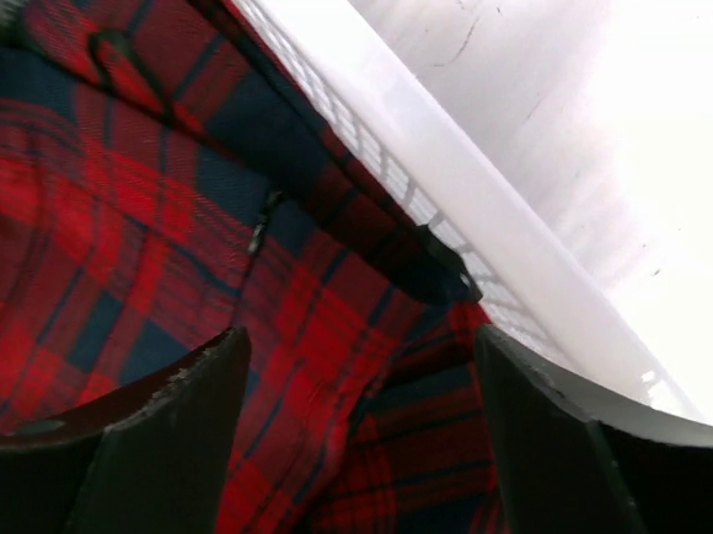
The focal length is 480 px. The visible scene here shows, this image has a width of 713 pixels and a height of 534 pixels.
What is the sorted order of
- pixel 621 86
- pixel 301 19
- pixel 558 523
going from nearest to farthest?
pixel 558 523, pixel 301 19, pixel 621 86

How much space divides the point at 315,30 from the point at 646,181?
0.132 metres

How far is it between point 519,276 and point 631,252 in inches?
3.51

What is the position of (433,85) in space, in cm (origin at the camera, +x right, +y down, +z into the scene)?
(2.9, -6.9, 18.3)

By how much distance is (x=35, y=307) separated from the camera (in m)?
0.214

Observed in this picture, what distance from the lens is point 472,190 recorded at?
0.376 feet

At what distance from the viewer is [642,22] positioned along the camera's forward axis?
0.164 meters

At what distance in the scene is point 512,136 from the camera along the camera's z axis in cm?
18.0

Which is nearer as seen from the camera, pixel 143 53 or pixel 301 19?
pixel 301 19

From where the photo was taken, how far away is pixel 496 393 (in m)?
0.127

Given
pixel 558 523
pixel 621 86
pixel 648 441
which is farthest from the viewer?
pixel 621 86

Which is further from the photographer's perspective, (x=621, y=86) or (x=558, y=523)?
(x=621, y=86)

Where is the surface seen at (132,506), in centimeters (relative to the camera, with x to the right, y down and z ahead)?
(-3.6, 3.8, 7.6)

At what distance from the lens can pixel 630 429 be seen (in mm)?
69

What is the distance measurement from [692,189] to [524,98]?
0.069 m

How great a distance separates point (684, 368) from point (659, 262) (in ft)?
0.144

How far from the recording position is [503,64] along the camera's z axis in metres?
0.177

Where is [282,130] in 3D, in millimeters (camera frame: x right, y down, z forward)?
(-28, -51, 181)

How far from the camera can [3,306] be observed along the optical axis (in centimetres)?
21.5

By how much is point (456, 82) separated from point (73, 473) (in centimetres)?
17.1

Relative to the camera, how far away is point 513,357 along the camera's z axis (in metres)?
0.113

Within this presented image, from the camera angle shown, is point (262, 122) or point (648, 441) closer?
point (648, 441)
